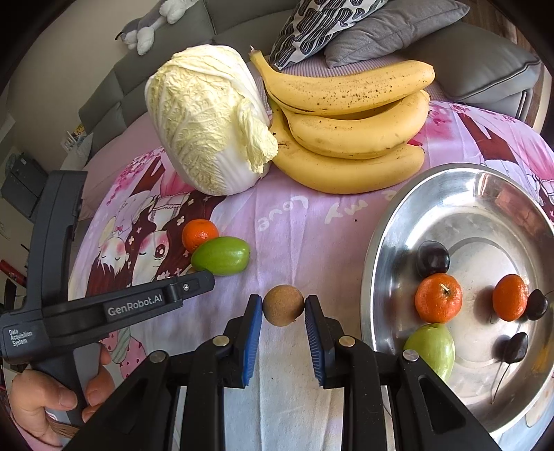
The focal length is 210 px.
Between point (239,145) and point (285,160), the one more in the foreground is point (239,145).
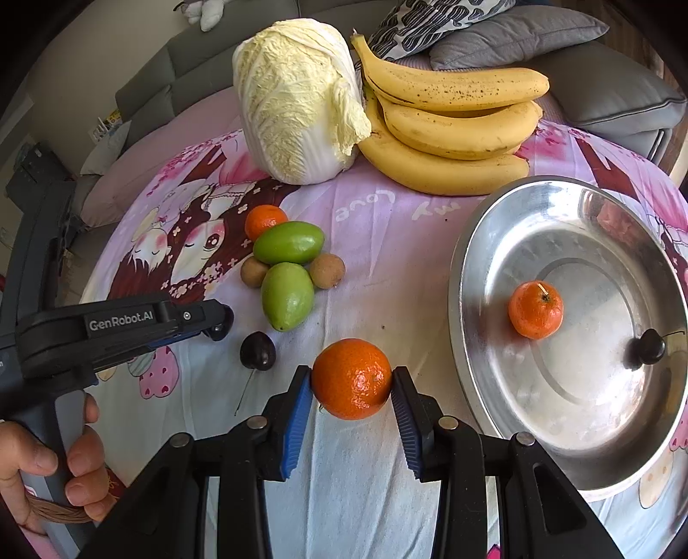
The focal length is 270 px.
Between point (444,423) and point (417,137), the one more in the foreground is point (444,423).
